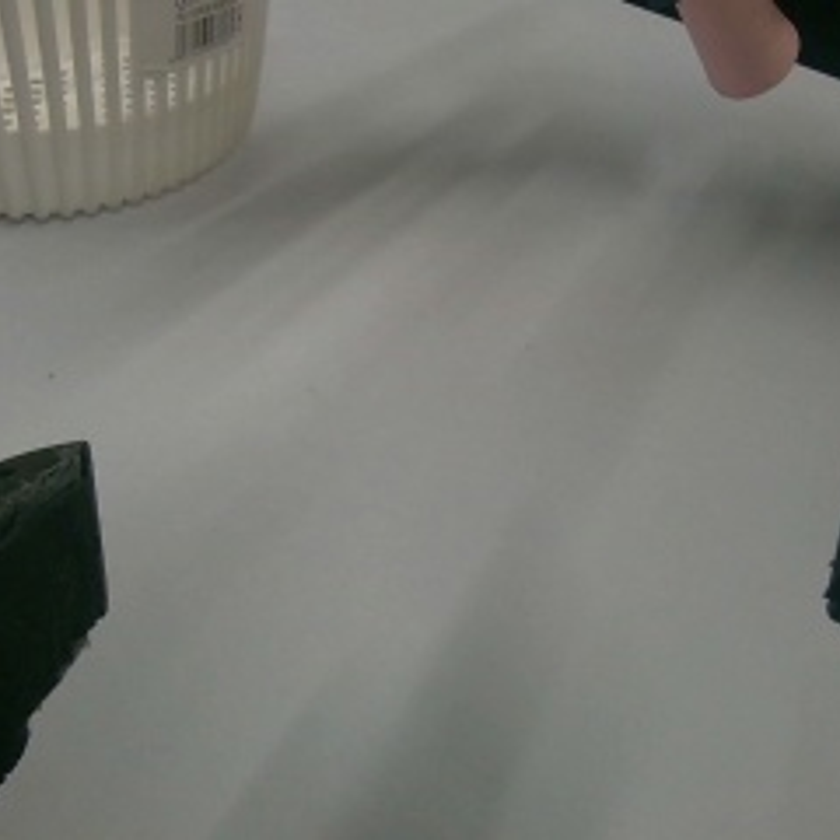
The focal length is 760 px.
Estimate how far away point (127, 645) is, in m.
0.151
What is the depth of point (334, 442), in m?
0.197
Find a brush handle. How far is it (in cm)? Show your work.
Pixel: (747, 40)
Opposite edges: (698, 49), (796, 49)
Size in the image = 796 - 698 = 98 px
True size: about 3.2 cm
Depth = focal length * true size / size in the image = 760 * 3.2 / 98 = 24.8 cm
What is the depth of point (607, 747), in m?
0.156
